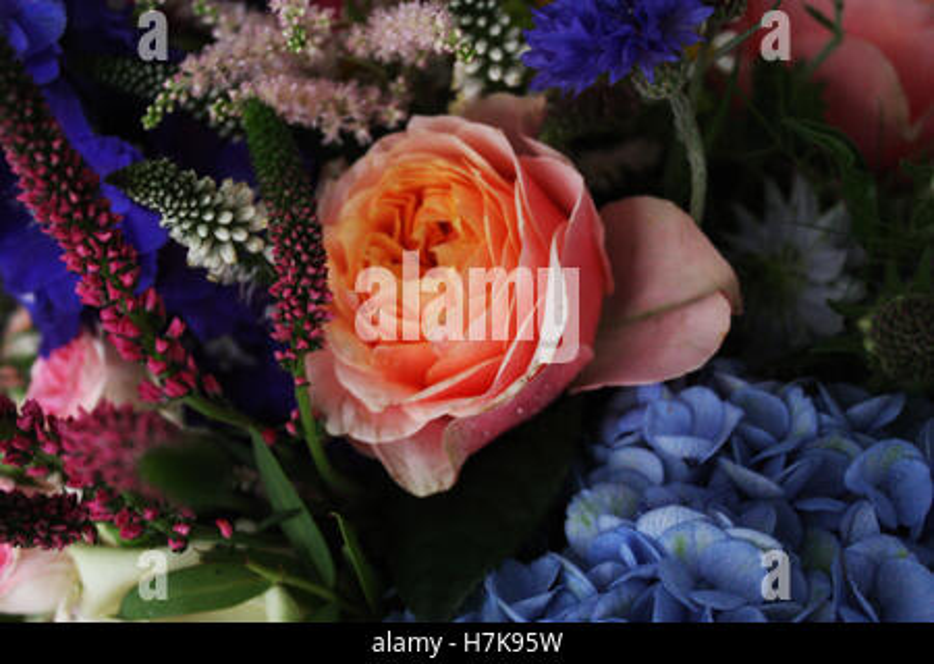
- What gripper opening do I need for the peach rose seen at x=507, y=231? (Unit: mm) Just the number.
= 93
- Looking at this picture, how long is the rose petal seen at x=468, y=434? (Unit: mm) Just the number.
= 55
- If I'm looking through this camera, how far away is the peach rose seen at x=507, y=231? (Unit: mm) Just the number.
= 299
